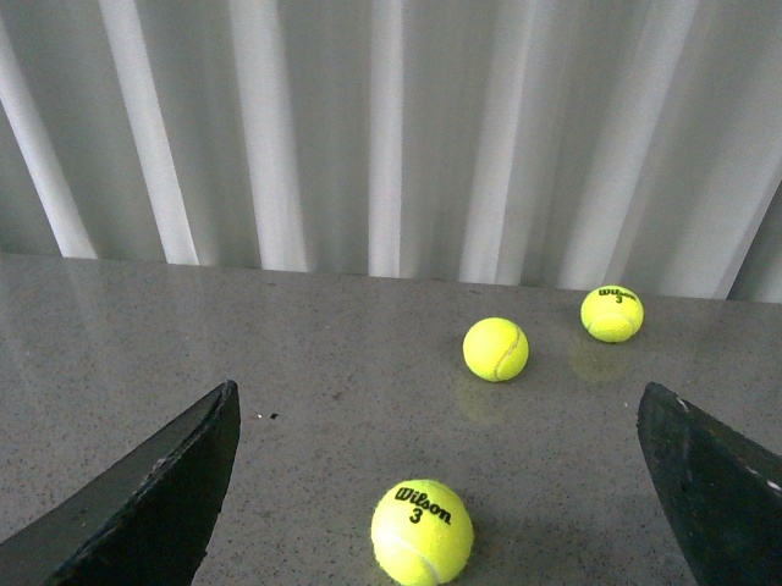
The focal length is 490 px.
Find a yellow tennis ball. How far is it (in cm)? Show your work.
Location: (420, 531)
Edge pixels: (370, 532), (473, 532)
Apparent span = 473 − 370 = 103 px
Real span ≈ 6.7 cm
Depth = focal length × real span / apparent span = 490 × 6.7 / 103 = 31.9 cm
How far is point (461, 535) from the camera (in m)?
0.31
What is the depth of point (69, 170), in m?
0.67
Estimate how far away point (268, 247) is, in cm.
69.9
